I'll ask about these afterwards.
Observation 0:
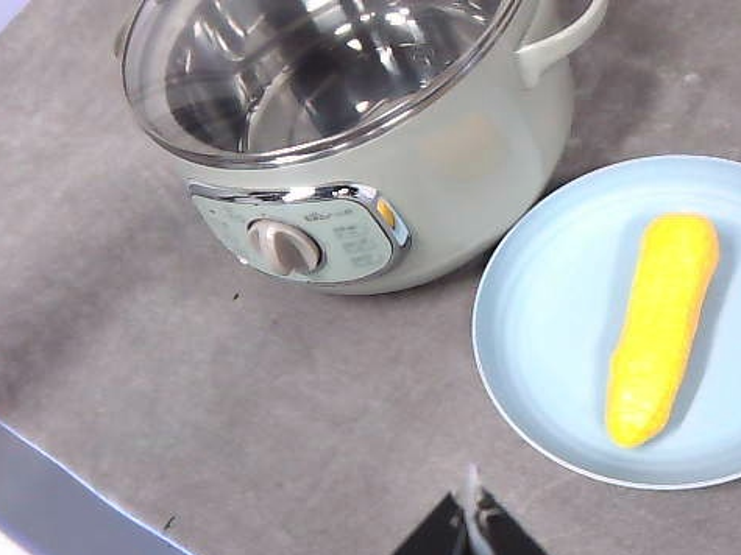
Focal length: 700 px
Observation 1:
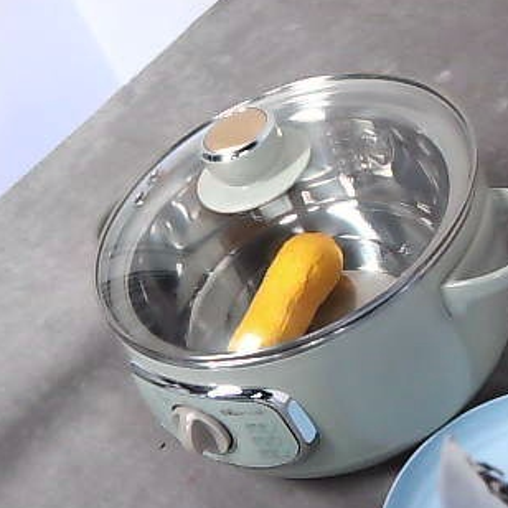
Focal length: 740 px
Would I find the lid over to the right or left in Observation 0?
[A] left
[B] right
A
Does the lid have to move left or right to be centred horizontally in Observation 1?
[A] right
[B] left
B
